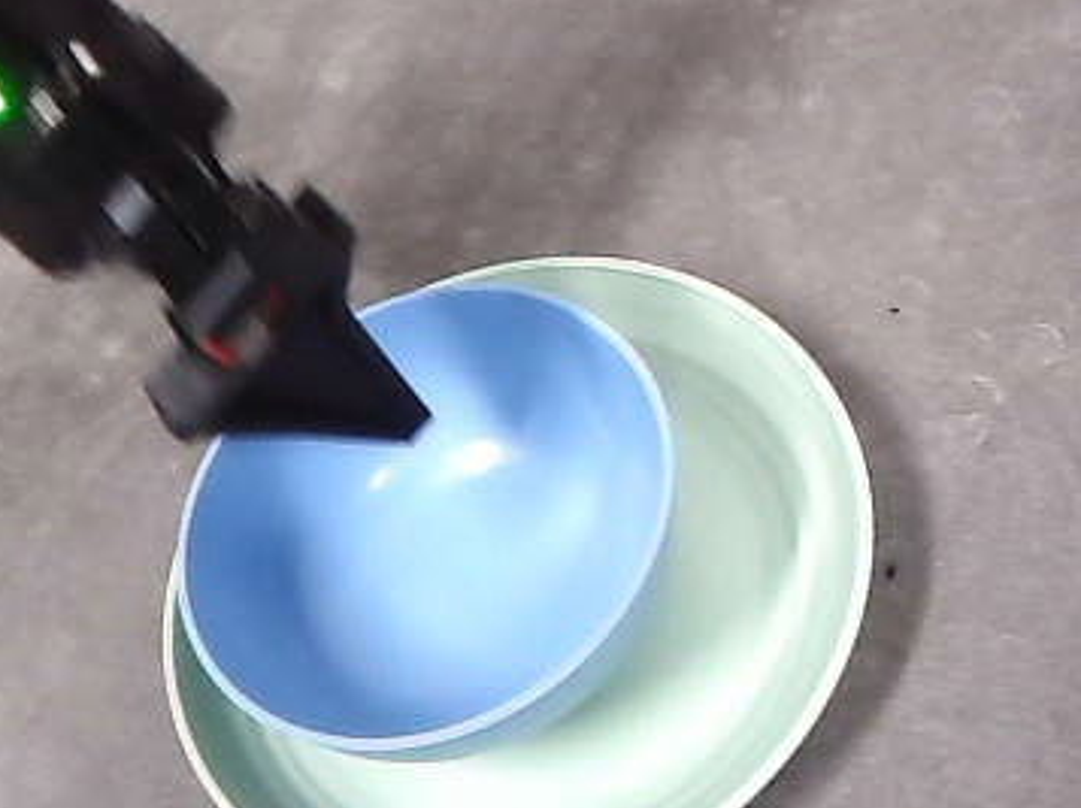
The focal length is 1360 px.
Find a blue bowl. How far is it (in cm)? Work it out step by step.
Position in the image: (422, 597)
Endpoints: (183, 522), (664, 522)
Apparent span = 664 - 183 = 481 px
Actual span ≈ 13.0 cm
Depth = focal length × actual span / apparent span = 1360 × 13.0 / 481 = 36.8 cm
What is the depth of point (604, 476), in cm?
38.0
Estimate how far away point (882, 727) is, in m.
0.336
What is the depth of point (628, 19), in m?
0.481
